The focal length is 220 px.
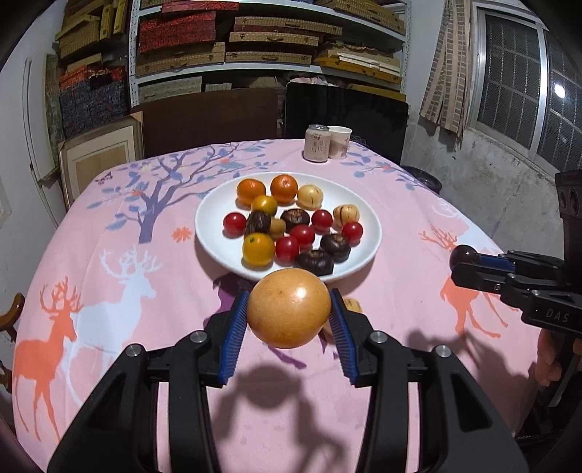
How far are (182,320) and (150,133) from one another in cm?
128.9

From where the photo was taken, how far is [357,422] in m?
0.136

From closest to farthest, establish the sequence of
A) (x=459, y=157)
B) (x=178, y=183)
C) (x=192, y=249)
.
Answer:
(x=192, y=249)
(x=178, y=183)
(x=459, y=157)

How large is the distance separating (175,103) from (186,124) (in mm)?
158

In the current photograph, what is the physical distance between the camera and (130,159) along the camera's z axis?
1006mm

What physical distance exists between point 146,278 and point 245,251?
136mm

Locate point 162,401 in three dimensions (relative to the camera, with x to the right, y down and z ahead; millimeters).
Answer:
(-107, 138, 131)

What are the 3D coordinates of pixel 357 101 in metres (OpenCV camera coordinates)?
(0.463, -0.921, 1.232)

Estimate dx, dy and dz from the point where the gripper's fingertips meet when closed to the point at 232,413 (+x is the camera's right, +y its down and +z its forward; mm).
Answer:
(-45, 109, 9)

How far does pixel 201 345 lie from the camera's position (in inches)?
2.82

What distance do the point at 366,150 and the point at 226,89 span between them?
95.7 cm

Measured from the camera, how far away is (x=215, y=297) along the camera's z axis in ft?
0.756

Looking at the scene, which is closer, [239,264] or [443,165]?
[239,264]

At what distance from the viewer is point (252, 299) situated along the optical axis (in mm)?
109

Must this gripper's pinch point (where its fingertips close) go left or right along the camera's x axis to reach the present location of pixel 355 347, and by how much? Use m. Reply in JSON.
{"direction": "right", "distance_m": 0.026}

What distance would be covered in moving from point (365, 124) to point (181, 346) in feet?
5.386

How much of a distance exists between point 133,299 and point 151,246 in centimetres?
9.4

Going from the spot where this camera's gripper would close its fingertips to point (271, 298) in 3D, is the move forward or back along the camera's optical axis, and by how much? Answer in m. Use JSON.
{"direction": "back", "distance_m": 0.027}

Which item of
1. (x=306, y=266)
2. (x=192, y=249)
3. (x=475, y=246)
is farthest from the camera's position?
(x=475, y=246)

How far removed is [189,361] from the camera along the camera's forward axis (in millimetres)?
62

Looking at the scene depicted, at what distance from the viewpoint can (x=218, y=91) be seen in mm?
1052

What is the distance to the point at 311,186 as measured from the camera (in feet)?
1.164

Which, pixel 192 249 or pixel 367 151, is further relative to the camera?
pixel 367 151

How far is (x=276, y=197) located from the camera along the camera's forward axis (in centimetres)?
35.8

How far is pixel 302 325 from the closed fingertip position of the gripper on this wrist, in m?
0.034

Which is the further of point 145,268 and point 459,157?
point 459,157

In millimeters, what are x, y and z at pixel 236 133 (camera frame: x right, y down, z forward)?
(-310, -648, 1231)
